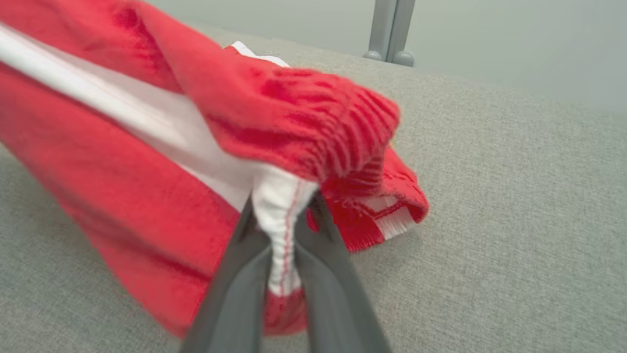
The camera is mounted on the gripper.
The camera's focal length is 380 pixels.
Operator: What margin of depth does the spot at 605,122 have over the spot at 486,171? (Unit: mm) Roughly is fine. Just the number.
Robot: 75
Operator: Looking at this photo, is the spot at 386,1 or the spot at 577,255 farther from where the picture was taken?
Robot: spot at 386,1
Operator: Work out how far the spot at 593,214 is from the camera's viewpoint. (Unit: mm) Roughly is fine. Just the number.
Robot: 264
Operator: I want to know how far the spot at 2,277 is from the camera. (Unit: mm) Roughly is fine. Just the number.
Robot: 204
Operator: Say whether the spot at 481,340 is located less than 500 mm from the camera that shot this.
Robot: yes
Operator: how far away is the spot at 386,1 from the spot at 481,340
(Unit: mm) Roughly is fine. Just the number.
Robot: 613
